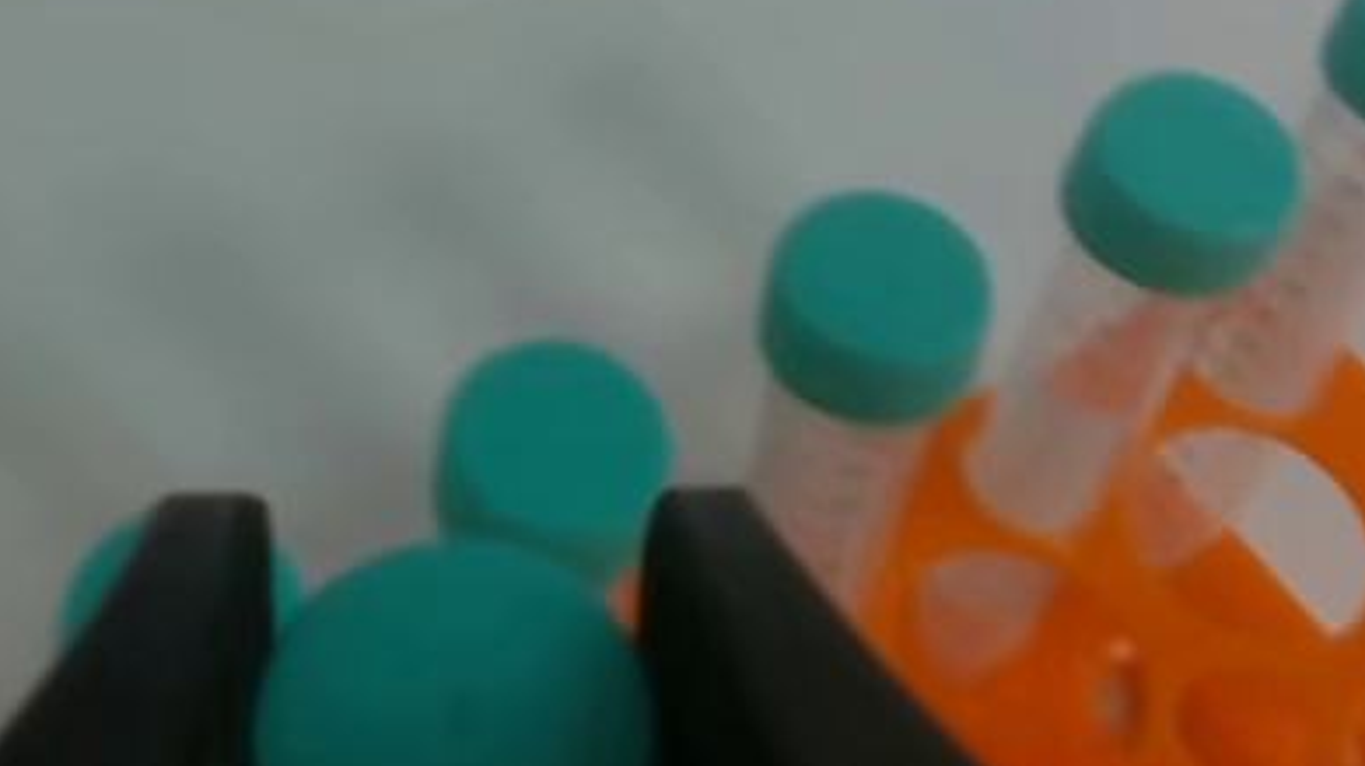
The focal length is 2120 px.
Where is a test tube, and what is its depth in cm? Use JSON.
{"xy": [876, 295], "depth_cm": 22.8}
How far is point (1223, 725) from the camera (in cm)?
27.9
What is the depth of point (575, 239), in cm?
37.1
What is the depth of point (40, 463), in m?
0.343
